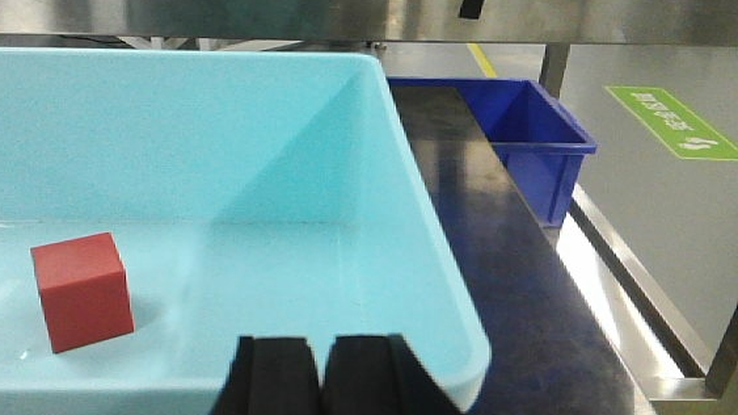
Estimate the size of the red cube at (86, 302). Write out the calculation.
True size ≈ 4.7 cm
Endpoints: (71, 240), (97, 342)
Apparent size = √((97 - 71)² + (342 - 240)²) = 105 px
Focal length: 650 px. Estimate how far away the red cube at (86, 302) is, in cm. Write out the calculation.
Distance = focal length · true size / apparent size = 650 · 4.7 / 105 = 29.1 cm
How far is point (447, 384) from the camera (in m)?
0.153
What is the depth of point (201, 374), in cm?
27.5
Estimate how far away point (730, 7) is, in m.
0.559
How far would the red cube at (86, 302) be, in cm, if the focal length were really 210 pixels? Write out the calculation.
Distance = focal length · true size / apparent size = 210 · 4.7 / 105 = 9.4 cm
